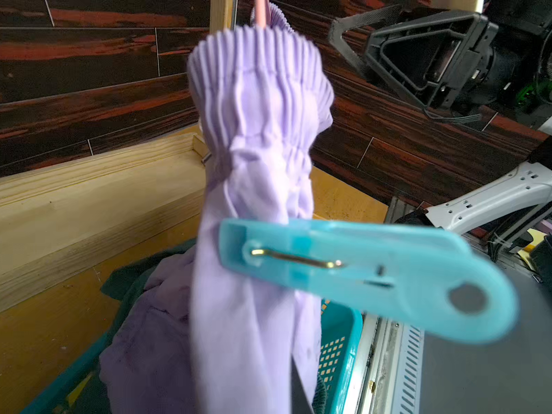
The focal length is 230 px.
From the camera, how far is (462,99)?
7.81 inches

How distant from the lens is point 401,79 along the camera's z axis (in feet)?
0.633

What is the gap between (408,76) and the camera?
19.1 cm

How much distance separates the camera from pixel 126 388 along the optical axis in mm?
163

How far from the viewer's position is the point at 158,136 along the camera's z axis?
74.9cm

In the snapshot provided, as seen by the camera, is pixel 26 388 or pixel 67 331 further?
pixel 67 331

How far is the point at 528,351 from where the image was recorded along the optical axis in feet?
1.614

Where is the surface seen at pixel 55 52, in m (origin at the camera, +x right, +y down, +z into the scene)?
(-0.433, -0.282, 0.434)

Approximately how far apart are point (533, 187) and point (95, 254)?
748 millimetres

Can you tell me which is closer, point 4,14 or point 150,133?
point 4,14

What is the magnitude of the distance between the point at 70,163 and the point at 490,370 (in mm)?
908

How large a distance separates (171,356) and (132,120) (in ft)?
2.421

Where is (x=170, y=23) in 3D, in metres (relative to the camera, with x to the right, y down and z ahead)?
(-0.281, -0.457, 0.608)

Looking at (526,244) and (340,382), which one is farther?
(526,244)

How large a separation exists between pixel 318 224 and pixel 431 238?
0.032 meters

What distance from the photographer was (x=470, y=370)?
0.432m

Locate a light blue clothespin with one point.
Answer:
(365, 276)

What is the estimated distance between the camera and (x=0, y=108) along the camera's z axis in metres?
0.403
